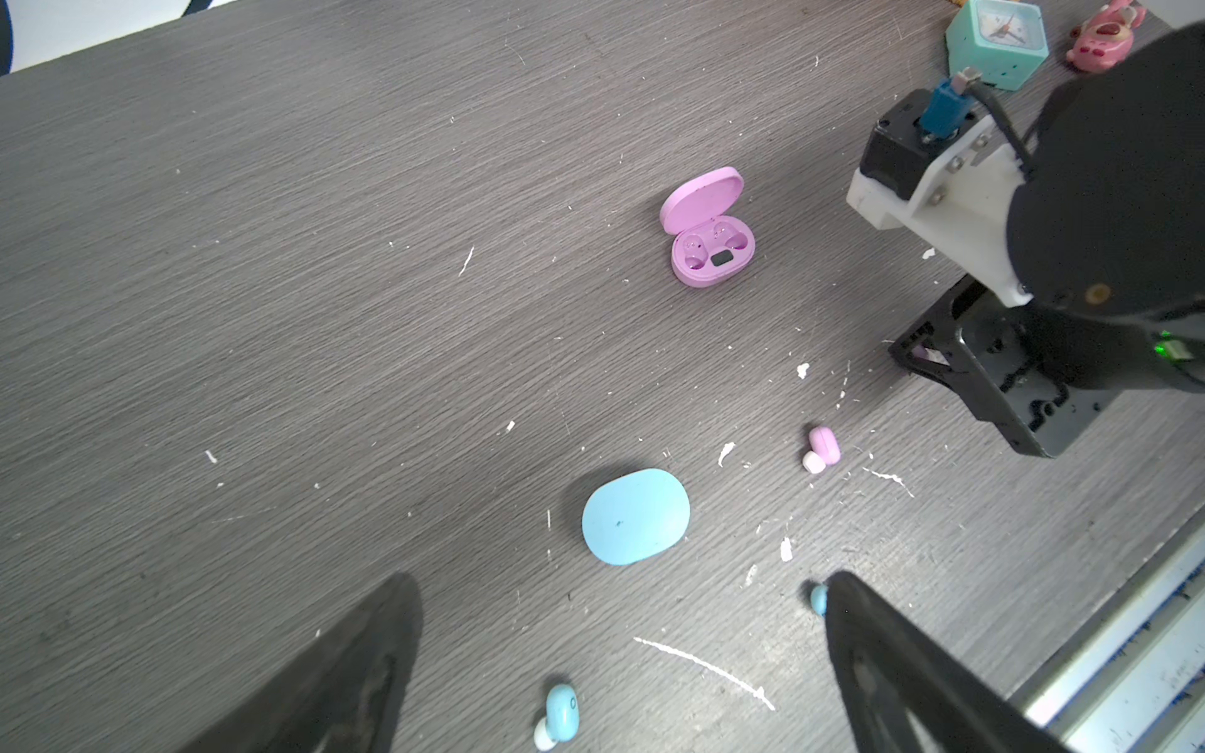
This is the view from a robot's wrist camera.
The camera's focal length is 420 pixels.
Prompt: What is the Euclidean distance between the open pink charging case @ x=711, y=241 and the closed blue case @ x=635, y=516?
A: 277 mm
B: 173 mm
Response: B

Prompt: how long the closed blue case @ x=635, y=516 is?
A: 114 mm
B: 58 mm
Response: B

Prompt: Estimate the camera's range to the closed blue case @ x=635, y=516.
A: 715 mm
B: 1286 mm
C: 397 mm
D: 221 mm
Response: D

